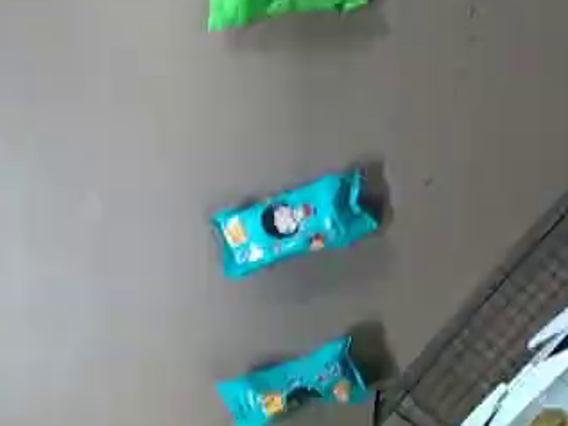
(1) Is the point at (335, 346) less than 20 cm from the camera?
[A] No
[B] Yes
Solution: [A] No
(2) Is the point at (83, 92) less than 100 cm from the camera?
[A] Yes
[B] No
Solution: [A] Yes
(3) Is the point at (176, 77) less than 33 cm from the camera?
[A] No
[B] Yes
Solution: [A] No
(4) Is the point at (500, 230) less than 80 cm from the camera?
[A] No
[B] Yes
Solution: [B] Yes
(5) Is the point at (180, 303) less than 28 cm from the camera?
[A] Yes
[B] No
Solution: [B] No
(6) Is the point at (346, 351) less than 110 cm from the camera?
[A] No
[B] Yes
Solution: [B] Yes
